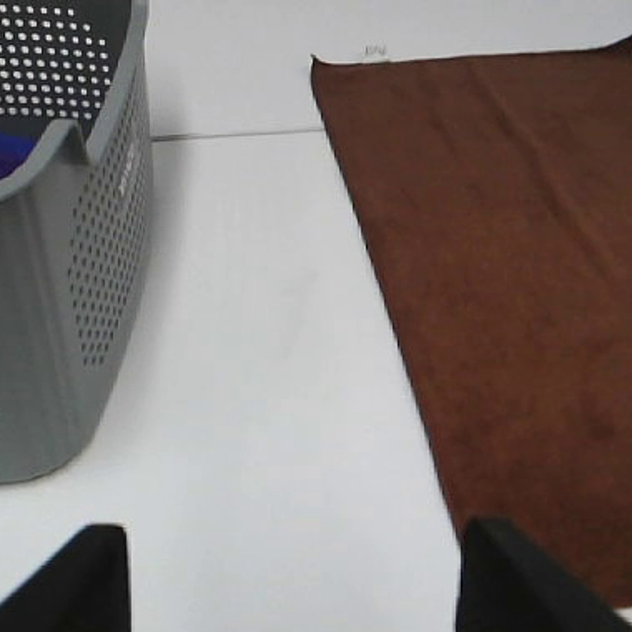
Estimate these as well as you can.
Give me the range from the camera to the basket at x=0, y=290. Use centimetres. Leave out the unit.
35.4
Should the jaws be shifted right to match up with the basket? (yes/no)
no
